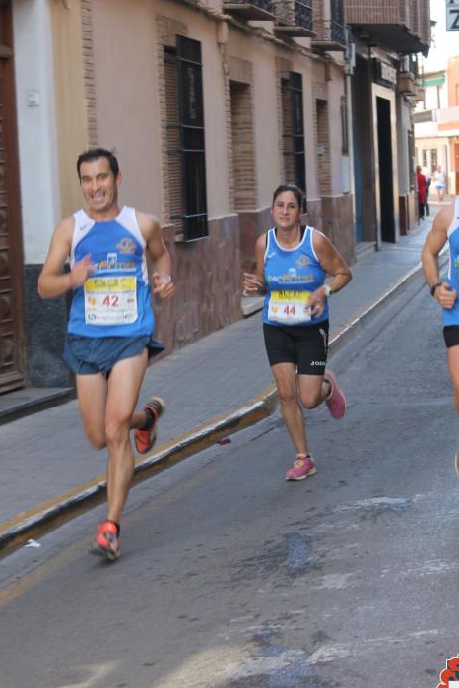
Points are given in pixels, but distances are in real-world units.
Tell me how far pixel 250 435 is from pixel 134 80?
4.70 metres

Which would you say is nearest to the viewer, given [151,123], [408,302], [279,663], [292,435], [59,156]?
[279,663]

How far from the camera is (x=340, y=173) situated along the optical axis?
26.2 meters

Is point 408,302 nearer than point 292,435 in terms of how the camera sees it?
No

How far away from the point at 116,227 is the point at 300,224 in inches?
76.6

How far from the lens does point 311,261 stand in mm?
8032

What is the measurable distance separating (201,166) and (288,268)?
7.79m

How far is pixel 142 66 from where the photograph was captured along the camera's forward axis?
13634mm

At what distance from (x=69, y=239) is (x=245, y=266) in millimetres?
12595

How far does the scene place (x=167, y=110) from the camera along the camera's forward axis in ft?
47.8

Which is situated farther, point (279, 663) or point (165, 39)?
point (165, 39)

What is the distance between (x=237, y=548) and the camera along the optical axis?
650cm

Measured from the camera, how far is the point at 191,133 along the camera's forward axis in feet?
50.1

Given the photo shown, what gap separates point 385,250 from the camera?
99.8 feet

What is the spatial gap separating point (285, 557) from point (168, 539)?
0.87 m

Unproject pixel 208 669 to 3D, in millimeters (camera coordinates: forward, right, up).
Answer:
(4697, -72, -1106)

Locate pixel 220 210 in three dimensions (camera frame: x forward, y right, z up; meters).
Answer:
(16.90, -0.12, 1.65)

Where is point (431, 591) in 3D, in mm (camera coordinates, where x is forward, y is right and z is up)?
(5384, 790, -965)

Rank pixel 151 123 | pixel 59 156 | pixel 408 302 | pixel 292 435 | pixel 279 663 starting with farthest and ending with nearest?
pixel 408 302 > pixel 151 123 > pixel 59 156 > pixel 292 435 > pixel 279 663

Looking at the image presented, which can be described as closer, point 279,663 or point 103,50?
point 279,663

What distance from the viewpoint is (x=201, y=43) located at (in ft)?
52.3

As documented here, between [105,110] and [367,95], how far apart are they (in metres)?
19.5

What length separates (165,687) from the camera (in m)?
4.57
